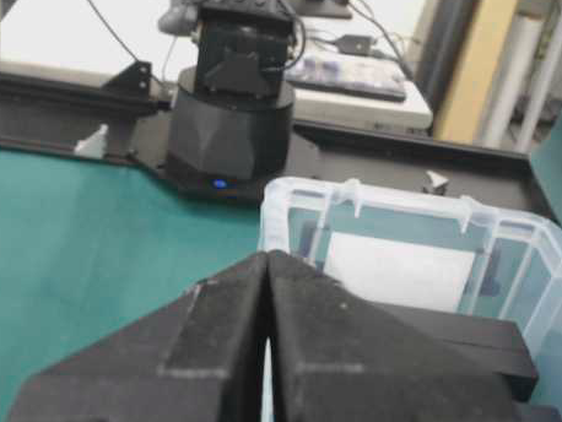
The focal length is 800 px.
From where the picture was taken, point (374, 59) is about 127.6 cm away.
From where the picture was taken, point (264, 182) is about 77.0 cm away.
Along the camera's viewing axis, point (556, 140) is 87.0 cm out.
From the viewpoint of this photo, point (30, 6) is 121.8 cm away.
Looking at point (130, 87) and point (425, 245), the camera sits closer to point (425, 245).
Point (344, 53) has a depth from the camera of 128.0 cm.
